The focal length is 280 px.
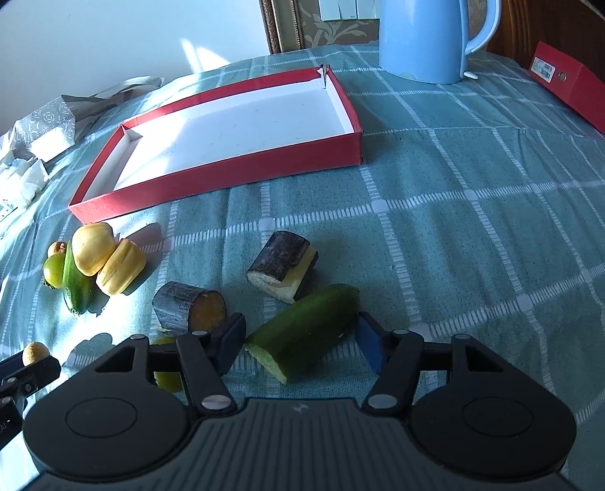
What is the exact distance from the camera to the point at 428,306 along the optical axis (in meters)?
0.17

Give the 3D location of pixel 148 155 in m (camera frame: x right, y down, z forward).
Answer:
(-0.193, -0.122, 0.310)

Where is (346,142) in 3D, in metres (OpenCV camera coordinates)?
(0.038, -0.089, 0.217)

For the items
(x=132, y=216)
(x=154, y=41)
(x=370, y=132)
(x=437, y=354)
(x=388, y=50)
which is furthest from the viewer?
(x=154, y=41)

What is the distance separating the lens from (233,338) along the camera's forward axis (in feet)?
0.37

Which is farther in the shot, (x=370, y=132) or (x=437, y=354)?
(x=370, y=132)

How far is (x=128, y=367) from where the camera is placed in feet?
0.24

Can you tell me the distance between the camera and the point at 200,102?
33.7 centimetres

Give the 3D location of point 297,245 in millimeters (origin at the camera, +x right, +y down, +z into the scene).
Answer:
(-1, -4, 167)

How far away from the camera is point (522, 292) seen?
15.4 cm

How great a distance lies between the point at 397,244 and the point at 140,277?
20.3cm

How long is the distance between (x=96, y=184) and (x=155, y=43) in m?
0.55

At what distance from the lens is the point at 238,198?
238mm

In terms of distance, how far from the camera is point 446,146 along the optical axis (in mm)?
250

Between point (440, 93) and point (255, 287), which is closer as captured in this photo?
point (255, 287)

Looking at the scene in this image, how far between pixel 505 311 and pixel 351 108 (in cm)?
21.7

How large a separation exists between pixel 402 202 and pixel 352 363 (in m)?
0.13

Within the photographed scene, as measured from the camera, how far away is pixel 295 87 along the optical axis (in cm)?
33.5

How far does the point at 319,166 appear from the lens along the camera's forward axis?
237mm

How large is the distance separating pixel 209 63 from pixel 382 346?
2.628ft

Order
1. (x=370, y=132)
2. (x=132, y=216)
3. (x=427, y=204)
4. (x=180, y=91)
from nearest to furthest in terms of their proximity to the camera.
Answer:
1. (x=427, y=204)
2. (x=132, y=216)
3. (x=370, y=132)
4. (x=180, y=91)

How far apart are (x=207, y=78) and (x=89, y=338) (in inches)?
19.55
